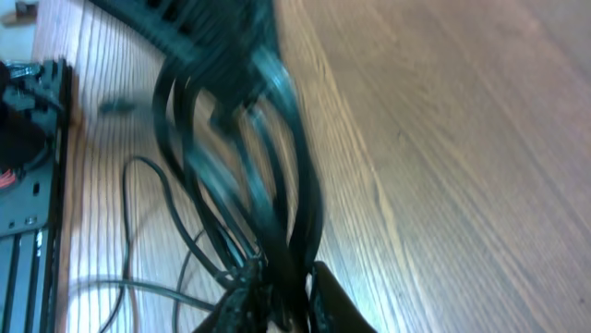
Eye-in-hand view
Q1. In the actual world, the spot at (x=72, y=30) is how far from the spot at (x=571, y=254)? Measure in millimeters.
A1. 743 mm

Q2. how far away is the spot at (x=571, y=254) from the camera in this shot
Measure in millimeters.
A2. 330 mm

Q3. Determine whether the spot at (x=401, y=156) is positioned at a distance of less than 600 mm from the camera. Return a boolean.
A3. true

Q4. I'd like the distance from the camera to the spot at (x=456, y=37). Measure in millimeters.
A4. 479 mm

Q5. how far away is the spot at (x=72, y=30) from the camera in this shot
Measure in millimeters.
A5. 471 mm

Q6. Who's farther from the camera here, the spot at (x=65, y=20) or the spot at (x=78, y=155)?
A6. the spot at (x=65, y=20)

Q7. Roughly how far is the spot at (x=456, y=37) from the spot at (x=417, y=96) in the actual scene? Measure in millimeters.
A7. 149 mm

